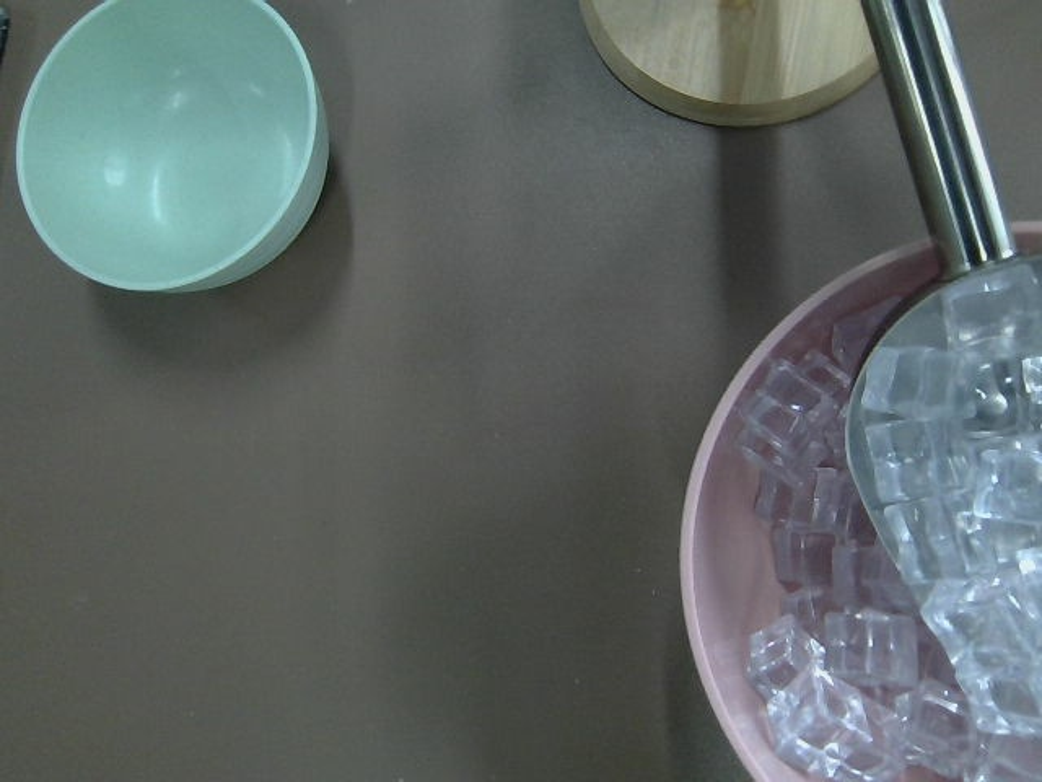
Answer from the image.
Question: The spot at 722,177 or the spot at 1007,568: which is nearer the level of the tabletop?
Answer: spot at 722,177

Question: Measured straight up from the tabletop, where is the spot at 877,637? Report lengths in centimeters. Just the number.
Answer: 5.7

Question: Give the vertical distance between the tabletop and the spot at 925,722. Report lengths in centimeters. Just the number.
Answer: 6.0

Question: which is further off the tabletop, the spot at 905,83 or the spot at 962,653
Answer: spot at 905,83

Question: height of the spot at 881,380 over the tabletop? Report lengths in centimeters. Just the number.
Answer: 9.2

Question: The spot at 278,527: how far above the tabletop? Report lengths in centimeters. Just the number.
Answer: 0.0

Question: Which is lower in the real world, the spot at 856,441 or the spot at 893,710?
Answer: spot at 893,710

